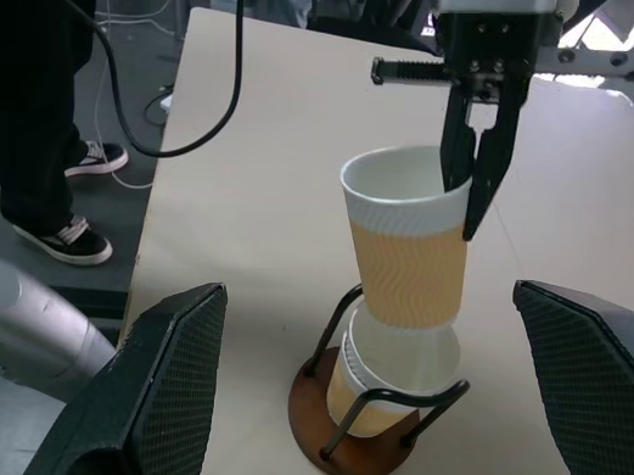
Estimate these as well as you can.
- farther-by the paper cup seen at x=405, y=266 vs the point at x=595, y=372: 160 mm
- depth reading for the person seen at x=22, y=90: 887 mm
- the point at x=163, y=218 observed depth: 446 mm
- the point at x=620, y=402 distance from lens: 67 mm
